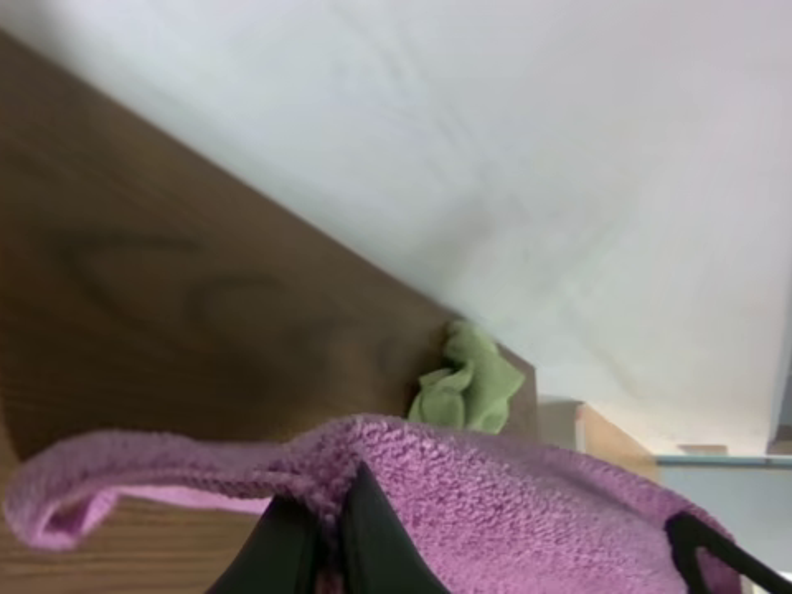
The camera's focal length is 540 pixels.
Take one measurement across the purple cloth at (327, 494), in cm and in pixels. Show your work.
Real size ≈ 30.9 cm
Endpoints: (28, 463), (661, 530)
Size in pixels = √((661 − 28)² + (530 − 463)²) = 637 px
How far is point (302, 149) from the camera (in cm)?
40.3
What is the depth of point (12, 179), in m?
0.27
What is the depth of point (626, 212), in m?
0.47
